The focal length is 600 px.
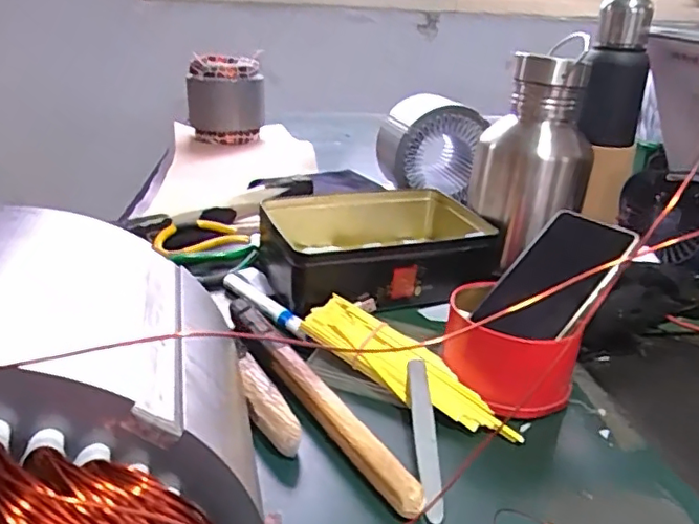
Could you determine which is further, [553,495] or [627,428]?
[627,428]

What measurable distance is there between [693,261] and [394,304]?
0.33 meters

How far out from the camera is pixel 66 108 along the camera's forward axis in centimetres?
189.4

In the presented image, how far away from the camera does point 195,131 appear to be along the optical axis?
1277 millimetres

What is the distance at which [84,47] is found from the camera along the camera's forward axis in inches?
72.92

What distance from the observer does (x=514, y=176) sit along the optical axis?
603 millimetres

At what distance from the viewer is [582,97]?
59.4cm

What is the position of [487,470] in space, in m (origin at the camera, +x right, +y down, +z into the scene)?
(0.091, 0.137, 0.397)

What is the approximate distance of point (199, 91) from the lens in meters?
1.22

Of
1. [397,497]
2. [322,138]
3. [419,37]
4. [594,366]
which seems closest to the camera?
[397,497]

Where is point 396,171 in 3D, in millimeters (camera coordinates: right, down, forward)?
(69, -132, 879)

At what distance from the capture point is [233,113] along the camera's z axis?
121.4 cm

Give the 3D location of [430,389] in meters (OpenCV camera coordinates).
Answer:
(0.059, 0.093, 0.442)

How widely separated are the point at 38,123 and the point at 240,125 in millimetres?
1015

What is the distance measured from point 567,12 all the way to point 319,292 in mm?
1670

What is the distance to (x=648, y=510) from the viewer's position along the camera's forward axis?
0.37 m

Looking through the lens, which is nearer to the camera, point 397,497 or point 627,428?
point 397,497

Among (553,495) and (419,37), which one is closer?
(553,495)

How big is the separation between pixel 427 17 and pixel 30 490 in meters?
1.82

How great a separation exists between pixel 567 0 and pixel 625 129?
4.363 feet

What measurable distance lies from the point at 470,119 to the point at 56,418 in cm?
75.4

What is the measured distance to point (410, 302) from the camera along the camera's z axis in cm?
58.4

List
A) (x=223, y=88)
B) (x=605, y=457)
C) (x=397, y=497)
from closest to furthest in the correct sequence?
(x=397, y=497), (x=605, y=457), (x=223, y=88)
